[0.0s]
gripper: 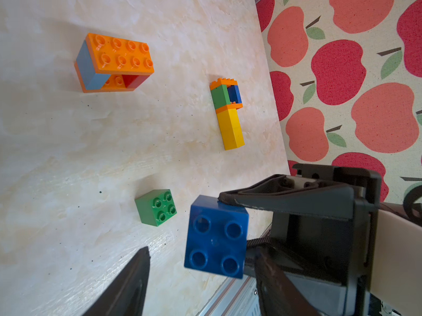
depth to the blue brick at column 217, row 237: 9.3 cm.
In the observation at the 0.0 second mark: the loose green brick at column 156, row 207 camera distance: 20.5 cm.
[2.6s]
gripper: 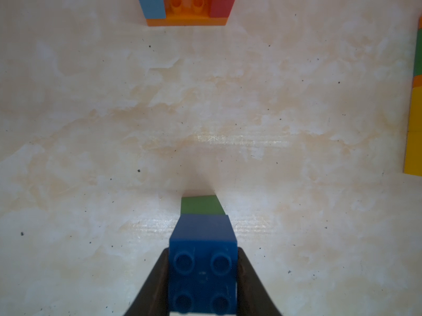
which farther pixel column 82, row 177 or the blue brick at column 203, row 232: Pixel column 82, row 177.
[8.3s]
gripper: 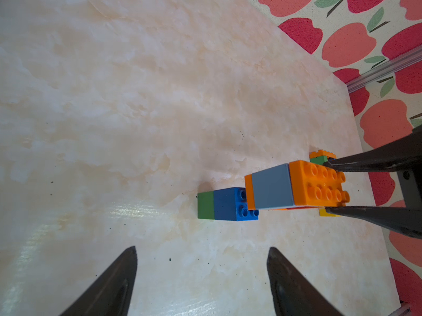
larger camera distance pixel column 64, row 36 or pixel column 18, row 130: Pixel column 64, row 36.
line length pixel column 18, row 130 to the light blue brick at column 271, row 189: 23.5 cm.
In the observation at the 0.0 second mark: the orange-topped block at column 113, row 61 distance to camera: 17.1 cm.
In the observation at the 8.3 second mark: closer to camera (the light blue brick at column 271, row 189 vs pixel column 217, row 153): The light blue brick at column 271, row 189.
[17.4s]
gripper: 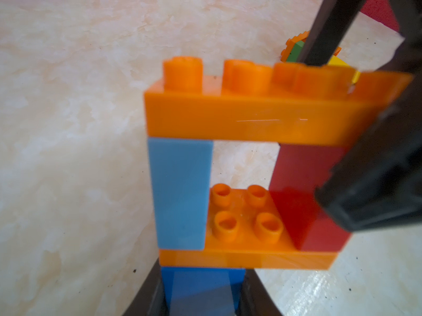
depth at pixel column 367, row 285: 15.6 cm.
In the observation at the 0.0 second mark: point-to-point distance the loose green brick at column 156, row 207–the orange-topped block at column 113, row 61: 15.3 cm.
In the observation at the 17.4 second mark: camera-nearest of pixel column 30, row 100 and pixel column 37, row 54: Pixel column 30, row 100.
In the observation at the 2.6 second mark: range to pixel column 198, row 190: 15.8 cm.
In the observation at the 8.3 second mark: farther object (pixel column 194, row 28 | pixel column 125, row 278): Pixel column 194, row 28.
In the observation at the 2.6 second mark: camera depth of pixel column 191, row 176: 15.6 cm.
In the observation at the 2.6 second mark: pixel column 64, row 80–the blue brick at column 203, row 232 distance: 15.2 cm.
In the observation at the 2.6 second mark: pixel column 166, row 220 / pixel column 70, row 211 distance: 8.2 cm.
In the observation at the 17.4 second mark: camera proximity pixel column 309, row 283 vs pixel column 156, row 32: Pixel column 309, row 283.
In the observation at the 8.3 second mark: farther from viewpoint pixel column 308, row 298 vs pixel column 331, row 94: Pixel column 331, row 94.
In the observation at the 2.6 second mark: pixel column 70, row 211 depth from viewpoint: 14.5 cm.
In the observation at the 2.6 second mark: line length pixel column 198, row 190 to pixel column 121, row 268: 9.6 cm.
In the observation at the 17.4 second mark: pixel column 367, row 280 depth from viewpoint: 15.8 cm.
